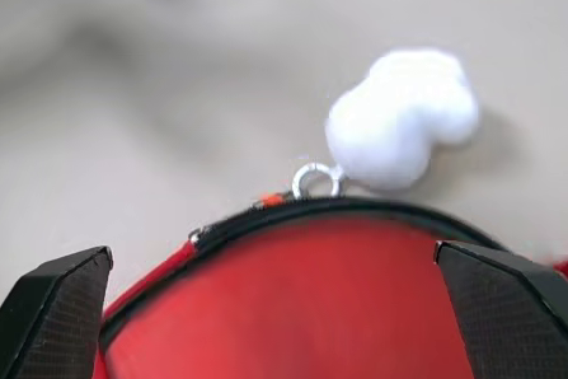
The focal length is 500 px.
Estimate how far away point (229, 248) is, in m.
0.214
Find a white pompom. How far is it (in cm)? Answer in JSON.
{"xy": [414, 104], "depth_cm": 21.2}
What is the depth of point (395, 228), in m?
0.204
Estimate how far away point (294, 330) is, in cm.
19.0
